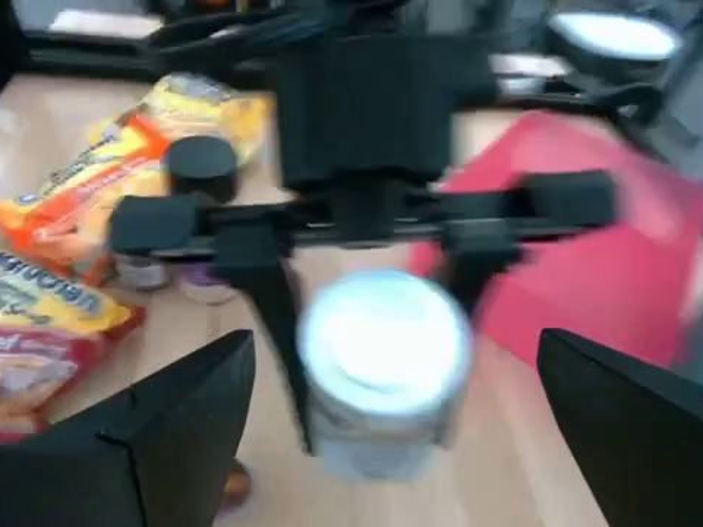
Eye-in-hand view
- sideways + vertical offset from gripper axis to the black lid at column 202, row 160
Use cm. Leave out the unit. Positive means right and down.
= -9.7, -1.6
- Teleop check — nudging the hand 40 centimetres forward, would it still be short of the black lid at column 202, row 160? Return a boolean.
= false
